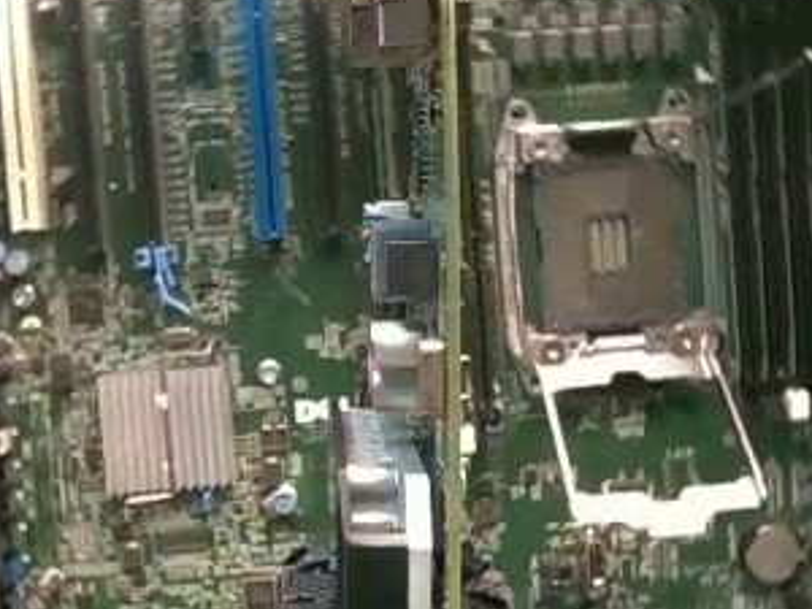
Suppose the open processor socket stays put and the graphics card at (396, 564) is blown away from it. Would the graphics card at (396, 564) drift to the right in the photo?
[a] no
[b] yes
a
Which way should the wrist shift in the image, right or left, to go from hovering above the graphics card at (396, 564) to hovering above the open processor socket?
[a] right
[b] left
a
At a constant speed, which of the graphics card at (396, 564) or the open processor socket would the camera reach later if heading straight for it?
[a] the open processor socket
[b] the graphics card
a
